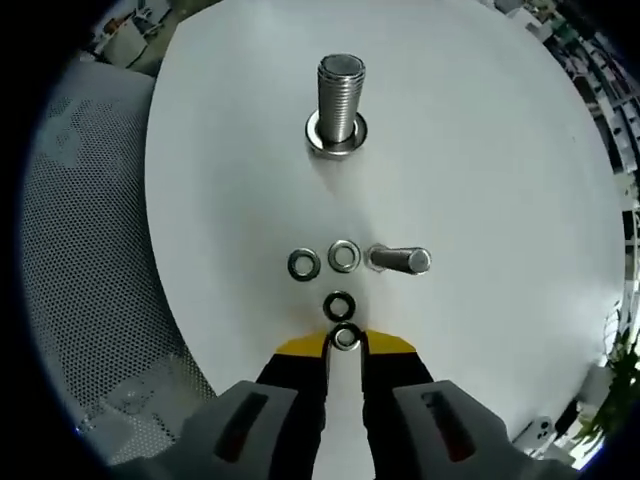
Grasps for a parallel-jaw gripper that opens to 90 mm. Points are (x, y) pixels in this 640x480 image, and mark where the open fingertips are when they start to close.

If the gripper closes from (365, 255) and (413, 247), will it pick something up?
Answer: Yes

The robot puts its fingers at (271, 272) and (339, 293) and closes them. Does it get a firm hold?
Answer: No

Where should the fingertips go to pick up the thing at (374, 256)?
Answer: [[356, 215], [417, 301]]

